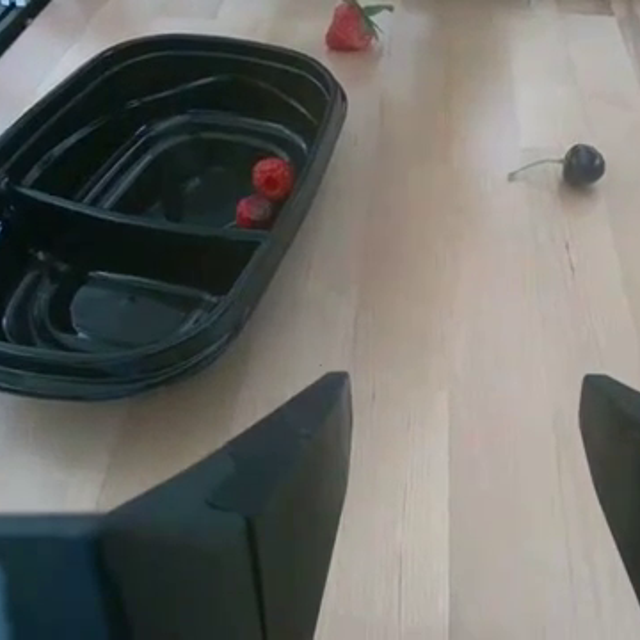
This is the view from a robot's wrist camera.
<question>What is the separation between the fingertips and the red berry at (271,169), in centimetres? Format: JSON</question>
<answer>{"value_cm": 25.3}</answer>
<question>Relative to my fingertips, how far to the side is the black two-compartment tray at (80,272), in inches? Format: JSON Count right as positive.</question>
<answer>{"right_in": -6.8}</answer>
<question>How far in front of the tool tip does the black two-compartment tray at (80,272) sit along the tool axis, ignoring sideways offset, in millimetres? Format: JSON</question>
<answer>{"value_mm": 179}</answer>
